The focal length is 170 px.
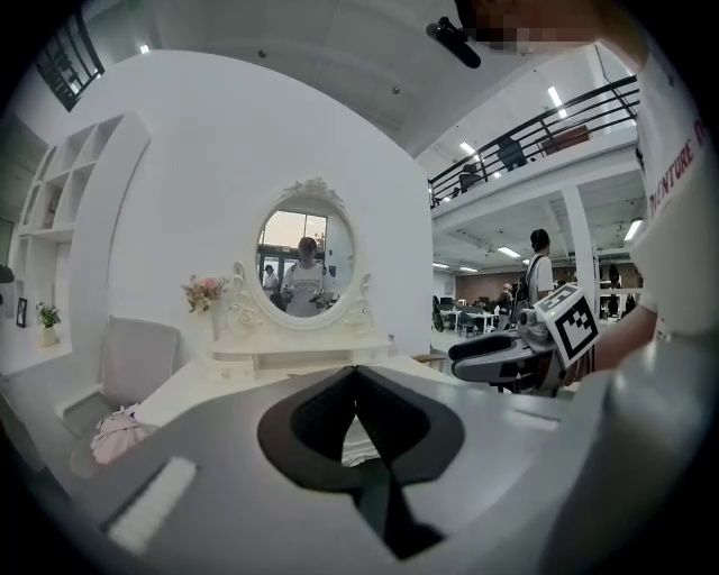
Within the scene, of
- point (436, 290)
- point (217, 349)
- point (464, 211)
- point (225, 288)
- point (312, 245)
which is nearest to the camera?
point (217, 349)

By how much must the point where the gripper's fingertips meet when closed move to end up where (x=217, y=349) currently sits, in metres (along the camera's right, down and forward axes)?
(-0.499, 0.170, 0.361)

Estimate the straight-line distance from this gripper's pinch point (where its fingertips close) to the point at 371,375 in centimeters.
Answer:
1.8

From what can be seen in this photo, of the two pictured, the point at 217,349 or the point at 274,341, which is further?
the point at 274,341

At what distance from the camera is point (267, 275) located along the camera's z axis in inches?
27.06

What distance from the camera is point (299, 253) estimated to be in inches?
29.76

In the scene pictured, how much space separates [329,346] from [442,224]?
12.238 feet

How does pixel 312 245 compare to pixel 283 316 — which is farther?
pixel 312 245

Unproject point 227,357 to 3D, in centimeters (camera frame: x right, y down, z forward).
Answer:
(-45.5, 25.0, 47.9)

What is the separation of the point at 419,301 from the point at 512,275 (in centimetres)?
589.9

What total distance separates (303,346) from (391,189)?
1012 mm

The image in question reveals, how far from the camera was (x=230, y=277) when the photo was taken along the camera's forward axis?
0.601 m

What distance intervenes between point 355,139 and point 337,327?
1137mm

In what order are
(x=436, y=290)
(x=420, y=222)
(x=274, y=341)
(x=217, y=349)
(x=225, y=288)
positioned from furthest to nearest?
(x=436, y=290), (x=420, y=222), (x=274, y=341), (x=225, y=288), (x=217, y=349)

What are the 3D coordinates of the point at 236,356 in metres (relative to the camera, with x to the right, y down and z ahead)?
(-0.423, 0.246, 0.491)

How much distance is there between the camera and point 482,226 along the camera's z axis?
10.120 feet

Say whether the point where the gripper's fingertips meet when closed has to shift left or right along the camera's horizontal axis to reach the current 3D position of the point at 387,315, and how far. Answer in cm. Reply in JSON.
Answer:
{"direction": "right", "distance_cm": 14.8}

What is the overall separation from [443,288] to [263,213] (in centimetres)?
519.4

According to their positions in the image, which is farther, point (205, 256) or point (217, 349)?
point (205, 256)

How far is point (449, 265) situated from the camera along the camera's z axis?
14.970 feet

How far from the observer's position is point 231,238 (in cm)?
62.0

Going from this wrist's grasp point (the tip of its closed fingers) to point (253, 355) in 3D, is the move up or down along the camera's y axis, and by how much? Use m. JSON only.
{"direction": "down", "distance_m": 0.194}

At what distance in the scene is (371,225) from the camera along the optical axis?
2.909ft

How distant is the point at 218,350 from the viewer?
466 millimetres

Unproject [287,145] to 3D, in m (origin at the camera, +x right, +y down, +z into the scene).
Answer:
(-0.376, -0.745, 0.706)

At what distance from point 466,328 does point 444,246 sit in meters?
2.934

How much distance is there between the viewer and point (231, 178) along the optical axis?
23.79 inches
